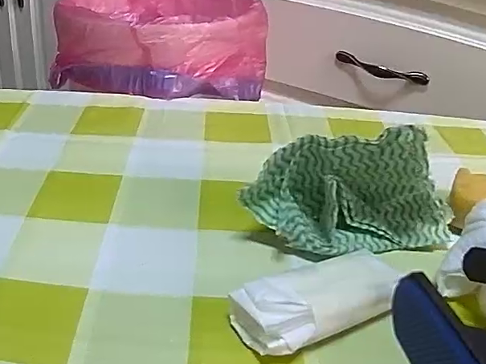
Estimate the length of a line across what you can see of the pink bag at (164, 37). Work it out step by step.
Actual size ≈ 22.2 cm
Edges: (56, 31), (265, 44)
Apparent size = √((265 - 56)² + (44 - 31)²) = 209 px
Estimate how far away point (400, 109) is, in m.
0.614
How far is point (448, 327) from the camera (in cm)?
8.7
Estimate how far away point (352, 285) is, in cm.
23.3
